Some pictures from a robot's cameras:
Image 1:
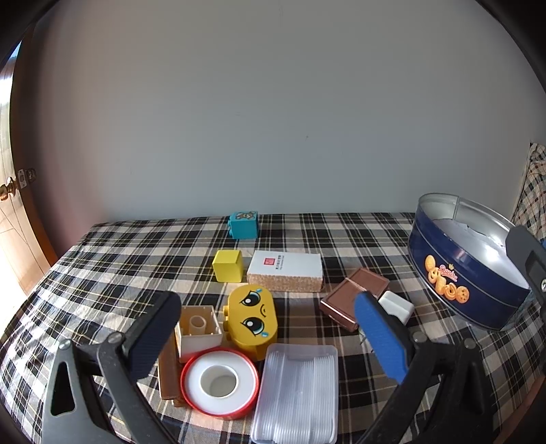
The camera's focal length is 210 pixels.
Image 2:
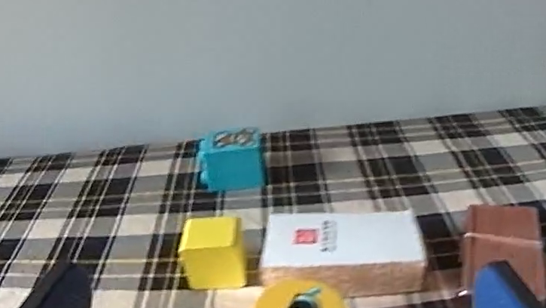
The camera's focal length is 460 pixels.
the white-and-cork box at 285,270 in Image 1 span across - 43 millimeters
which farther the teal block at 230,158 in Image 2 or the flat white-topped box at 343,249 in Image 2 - the teal block
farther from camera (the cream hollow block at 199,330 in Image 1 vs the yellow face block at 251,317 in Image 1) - the yellow face block
